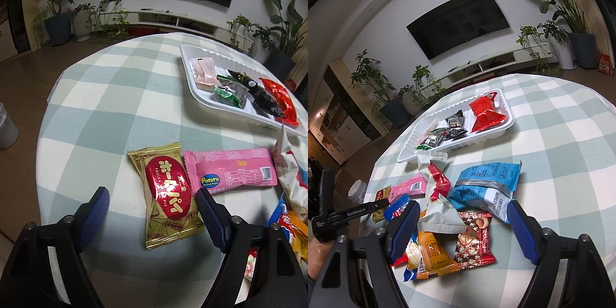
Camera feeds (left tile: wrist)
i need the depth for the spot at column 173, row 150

147 mm

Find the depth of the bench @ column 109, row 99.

193 mm

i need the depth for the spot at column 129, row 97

199 mm

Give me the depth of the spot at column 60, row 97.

188 mm

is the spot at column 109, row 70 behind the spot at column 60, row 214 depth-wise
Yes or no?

Yes

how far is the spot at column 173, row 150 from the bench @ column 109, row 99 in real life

121 mm

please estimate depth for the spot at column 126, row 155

155 mm

